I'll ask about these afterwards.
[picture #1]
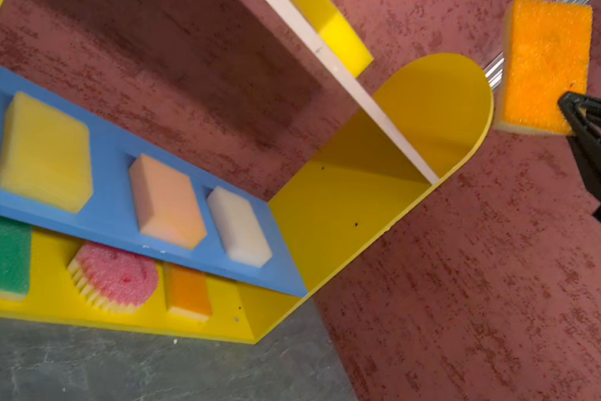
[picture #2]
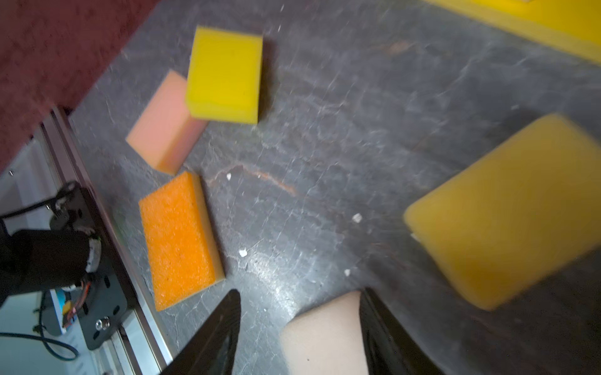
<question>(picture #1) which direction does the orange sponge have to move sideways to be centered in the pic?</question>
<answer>left</answer>
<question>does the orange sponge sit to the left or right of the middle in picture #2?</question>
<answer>left</answer>
